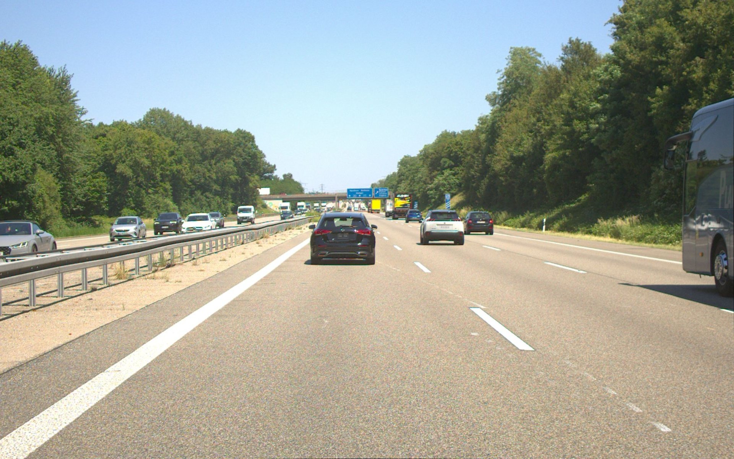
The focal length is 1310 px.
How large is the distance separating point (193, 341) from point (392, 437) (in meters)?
6.08

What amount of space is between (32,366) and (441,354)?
401 cm

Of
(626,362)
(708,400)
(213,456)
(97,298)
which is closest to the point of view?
(213,456)

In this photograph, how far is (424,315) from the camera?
18.0 meters

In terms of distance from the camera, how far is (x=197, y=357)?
12.9 meters

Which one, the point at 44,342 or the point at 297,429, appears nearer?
the point at 297,429

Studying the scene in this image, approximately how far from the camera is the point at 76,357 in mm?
13057

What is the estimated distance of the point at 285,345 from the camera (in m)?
14.0

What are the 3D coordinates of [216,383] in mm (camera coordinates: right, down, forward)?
(-1240, 1321, 10976)

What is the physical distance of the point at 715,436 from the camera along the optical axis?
28.1 feet

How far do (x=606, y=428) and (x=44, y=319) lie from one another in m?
10.1

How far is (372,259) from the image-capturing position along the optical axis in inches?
1323

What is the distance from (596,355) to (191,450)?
6.36 m

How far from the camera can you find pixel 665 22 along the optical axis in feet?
260

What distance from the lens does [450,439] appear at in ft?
27.6

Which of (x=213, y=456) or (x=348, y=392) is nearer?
(x=213, y=456)

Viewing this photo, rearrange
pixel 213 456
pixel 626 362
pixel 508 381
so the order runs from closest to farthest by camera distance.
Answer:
pixel 213 456 < pixel 508 381 < pixel 626 362

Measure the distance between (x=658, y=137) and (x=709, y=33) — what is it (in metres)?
8.69

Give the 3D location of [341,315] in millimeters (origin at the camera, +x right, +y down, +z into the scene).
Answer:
(-321, 1229, 17859)

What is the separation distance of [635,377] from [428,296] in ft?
33.2

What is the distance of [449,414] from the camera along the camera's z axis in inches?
373

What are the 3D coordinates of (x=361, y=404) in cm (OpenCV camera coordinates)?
(-2, 134, 986)

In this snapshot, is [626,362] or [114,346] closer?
[626,362]
